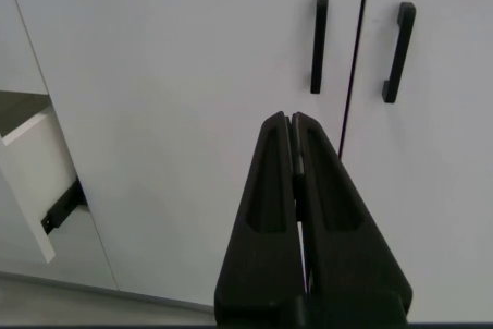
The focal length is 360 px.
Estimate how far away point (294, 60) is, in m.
0.423
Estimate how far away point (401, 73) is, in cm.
40.1
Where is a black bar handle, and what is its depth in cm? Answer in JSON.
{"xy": [406, 9], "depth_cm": 36.4}
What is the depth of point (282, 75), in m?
0.435
